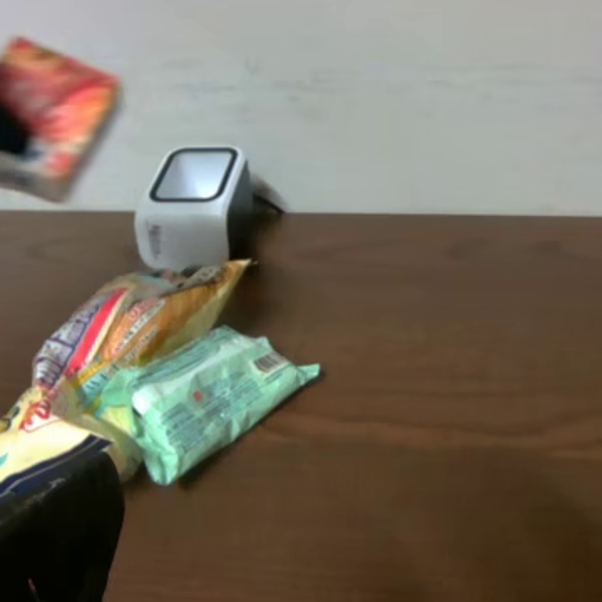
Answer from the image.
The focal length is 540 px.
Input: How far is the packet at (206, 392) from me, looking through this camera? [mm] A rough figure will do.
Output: About 315 millimeters
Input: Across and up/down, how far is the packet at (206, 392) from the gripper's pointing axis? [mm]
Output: Left: 105 millimeters, down: 109 millimeters
